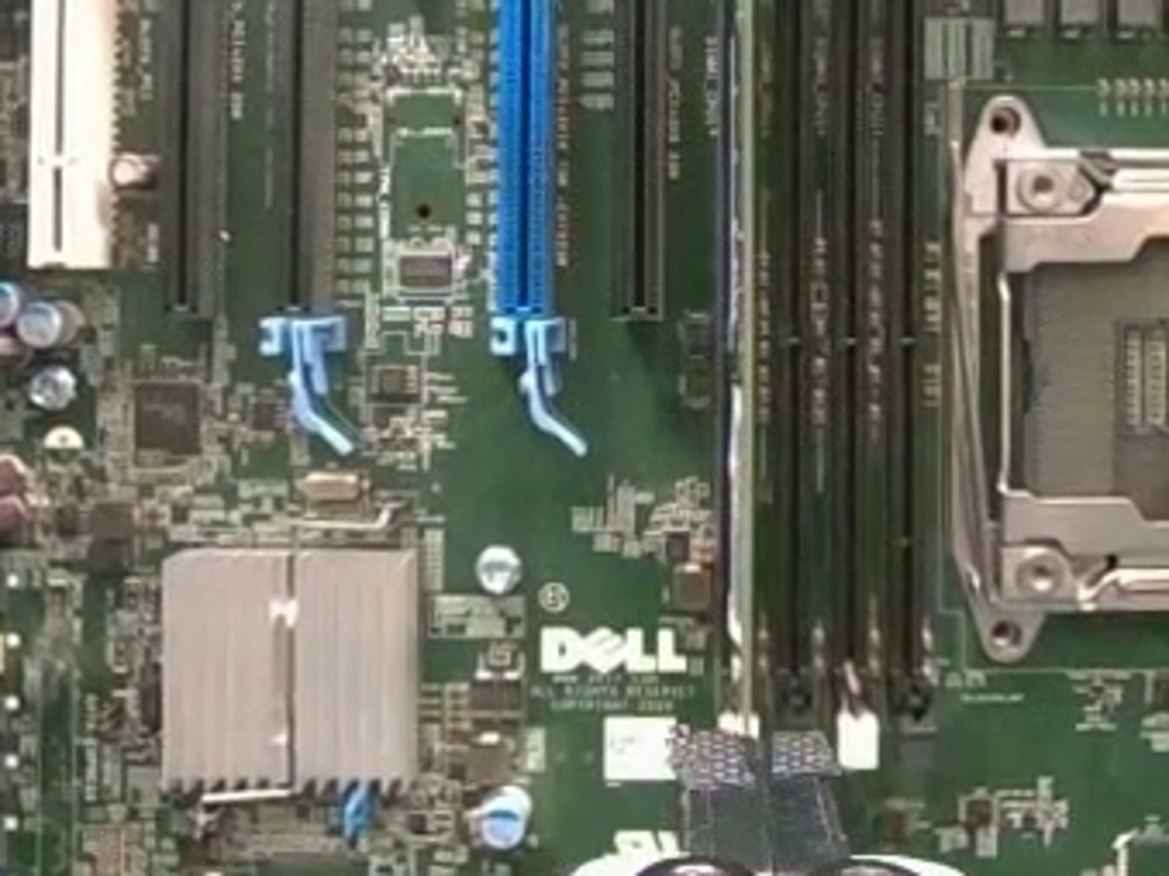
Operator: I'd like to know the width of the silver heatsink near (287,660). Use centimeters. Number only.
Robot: 4.4
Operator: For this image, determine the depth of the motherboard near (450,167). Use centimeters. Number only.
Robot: 25.4
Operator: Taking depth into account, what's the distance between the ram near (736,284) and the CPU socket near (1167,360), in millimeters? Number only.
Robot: 81
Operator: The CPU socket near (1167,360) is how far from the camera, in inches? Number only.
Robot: 9.9
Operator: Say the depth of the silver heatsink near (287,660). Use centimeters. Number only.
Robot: 24.3
